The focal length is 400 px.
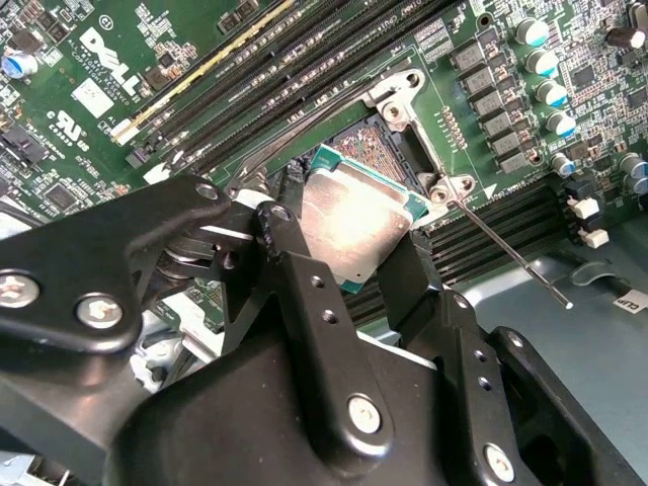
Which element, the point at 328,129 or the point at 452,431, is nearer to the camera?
the point at 452,431

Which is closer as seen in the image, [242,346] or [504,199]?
[242,346]

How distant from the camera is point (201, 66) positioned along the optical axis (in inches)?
6.20

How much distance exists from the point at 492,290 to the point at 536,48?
0.123 metres

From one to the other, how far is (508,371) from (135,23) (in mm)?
173

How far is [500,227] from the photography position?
0.660 ft

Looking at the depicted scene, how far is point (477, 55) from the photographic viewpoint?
149 millimetres

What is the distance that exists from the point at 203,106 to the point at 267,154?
3.3 cm

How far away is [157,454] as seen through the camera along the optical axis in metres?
0.051

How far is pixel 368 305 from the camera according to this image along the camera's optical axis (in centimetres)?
23.0

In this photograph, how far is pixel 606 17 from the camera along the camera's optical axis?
147 millimetres

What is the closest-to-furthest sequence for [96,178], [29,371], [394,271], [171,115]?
[29,371] < [394,271] < [171,115] < [96,178]

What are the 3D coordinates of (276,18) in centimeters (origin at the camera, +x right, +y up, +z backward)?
(-1.7, 8.3, -14.8)

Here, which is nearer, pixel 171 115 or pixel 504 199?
pixel 171 115

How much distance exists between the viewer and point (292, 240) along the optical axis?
0.108 meters

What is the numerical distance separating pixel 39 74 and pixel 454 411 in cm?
19.2

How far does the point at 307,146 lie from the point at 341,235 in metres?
0.052

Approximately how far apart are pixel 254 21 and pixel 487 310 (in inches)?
7.01

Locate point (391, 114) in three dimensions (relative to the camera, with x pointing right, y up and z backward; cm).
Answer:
(2.8, 5.2, -16.4)

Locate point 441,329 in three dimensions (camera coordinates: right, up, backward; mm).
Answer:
(32, -24, -108)

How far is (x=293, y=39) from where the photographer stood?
15.2 cm

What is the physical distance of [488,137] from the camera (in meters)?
0.169

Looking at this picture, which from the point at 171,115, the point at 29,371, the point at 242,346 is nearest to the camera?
the point at 29,371
